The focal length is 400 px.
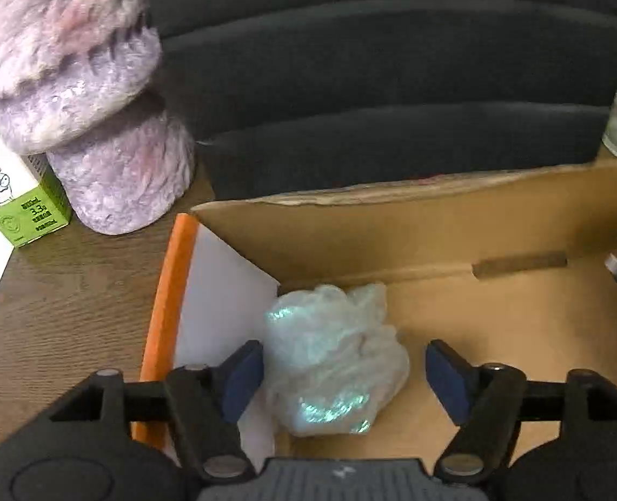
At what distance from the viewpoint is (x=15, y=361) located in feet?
0.731

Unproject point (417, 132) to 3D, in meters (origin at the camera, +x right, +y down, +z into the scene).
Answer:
(0.061, -0.067, 0.216)

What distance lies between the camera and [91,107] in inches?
7.46

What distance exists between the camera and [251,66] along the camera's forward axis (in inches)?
7.39

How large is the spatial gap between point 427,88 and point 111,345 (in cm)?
23.1

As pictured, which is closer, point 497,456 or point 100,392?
point 497,456

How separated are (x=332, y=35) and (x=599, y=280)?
0.191m

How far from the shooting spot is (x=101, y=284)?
24.9 cm

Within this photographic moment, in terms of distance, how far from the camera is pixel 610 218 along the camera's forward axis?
0.172 metres

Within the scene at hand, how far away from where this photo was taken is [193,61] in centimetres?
18.3

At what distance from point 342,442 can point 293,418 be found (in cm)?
3.7

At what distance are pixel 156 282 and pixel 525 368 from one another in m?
0.213

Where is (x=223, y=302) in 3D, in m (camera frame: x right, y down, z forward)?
(-0.037, 0.022, 0.170)

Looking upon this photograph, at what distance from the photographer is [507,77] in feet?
0.604

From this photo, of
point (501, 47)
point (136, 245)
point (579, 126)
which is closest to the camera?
point (501, 47)

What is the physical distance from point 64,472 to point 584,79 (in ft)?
0.882

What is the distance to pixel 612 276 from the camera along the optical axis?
0.175 meters

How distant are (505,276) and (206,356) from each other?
0.496 ft

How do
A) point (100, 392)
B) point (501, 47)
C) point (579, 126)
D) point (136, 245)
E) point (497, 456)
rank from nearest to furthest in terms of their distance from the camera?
point (497, 456), point (100, 392), point (501, 47), point (579, 126), point (136, 245)

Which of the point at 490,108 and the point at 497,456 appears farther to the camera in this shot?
the point at 490,108

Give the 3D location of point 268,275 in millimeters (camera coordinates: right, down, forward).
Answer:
(-20, 13, 204)

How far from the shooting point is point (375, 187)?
168mm
